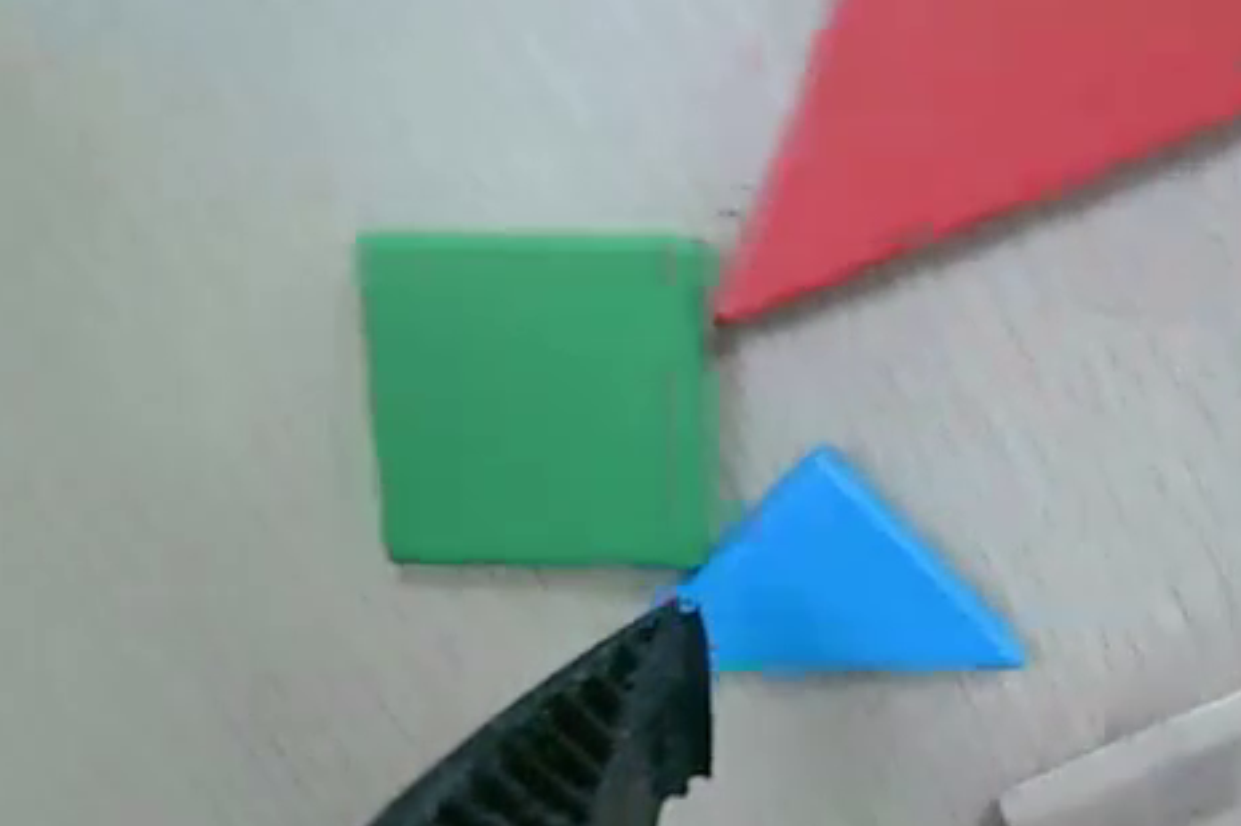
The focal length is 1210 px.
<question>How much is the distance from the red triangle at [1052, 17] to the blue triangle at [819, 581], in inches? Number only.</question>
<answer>2.6</answer>
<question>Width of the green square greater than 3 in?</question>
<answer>No</answer>
